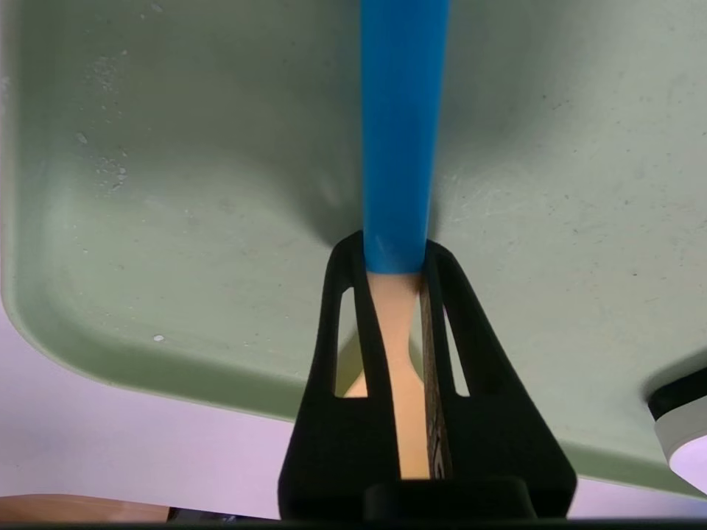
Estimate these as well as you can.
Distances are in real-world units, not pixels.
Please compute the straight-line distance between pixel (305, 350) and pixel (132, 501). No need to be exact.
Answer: Approximately 16 cm.
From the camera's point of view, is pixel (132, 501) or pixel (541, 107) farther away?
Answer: Pixel (132, 501).
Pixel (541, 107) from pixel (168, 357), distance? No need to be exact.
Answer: Approximately 13 cm.
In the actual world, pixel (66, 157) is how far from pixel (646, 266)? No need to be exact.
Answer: Approximately 15 cm.
